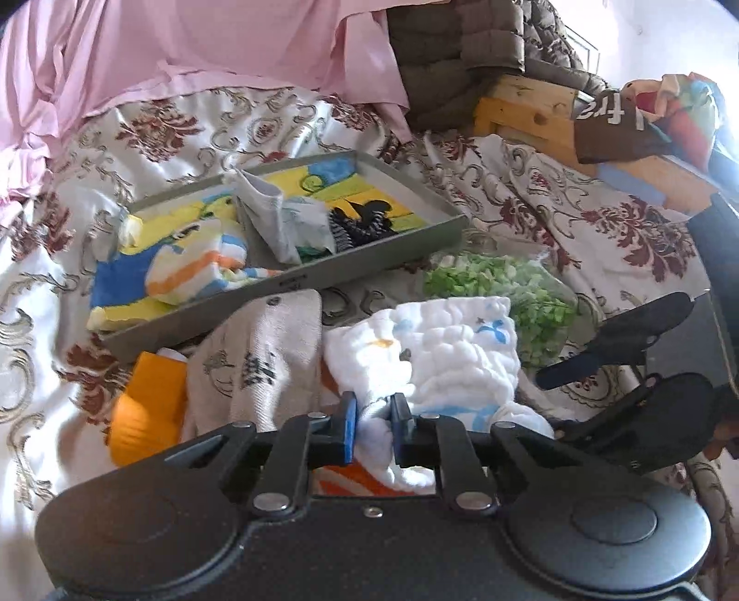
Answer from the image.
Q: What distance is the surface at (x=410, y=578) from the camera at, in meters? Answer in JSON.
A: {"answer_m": 0.042}
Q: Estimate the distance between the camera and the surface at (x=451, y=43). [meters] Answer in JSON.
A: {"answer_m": 0.581}
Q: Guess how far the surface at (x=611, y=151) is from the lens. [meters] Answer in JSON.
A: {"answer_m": 0.433}
